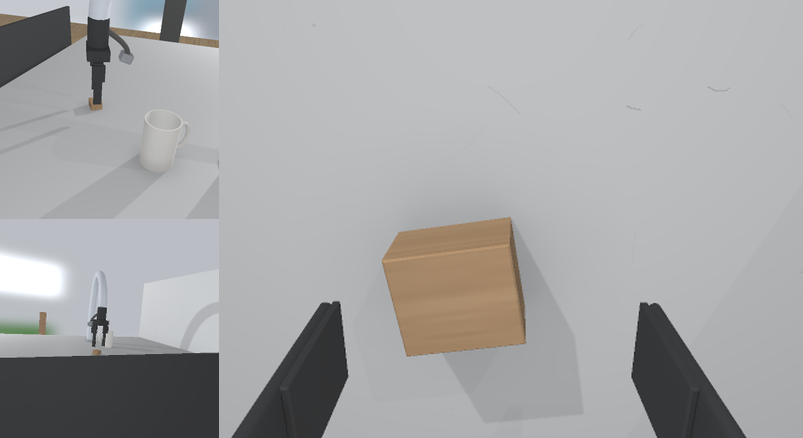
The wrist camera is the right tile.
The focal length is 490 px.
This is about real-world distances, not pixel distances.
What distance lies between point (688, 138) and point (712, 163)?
11 mm

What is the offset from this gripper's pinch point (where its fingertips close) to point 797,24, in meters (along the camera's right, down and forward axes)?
(0.087, -0.087, 0.014)

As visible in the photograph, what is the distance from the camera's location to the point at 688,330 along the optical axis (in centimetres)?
17.7

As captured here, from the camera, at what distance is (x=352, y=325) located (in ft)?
0.585

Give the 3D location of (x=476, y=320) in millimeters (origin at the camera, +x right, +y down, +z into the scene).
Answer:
(-11, 31, 149)

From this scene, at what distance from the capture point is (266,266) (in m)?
0.170

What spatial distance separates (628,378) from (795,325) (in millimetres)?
61

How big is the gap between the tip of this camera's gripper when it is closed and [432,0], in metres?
0.097

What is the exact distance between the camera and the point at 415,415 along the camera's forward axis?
0.632 ft

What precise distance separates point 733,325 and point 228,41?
0.191 meters

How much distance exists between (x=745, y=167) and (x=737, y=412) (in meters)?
0.097

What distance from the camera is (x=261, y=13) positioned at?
14.1cm

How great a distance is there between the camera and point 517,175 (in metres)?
0.158

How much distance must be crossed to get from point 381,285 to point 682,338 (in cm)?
11.0

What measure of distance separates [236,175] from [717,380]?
0.186 m

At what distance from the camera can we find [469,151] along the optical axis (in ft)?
0.508

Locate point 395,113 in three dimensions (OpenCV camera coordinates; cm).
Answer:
(-3.6, -3.3, 15.1)

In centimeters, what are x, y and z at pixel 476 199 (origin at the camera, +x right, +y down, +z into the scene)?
(-1.2, -0.7, 16.0)

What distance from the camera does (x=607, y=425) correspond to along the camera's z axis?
0.632 ft

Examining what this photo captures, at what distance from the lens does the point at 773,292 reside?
0.561 feet
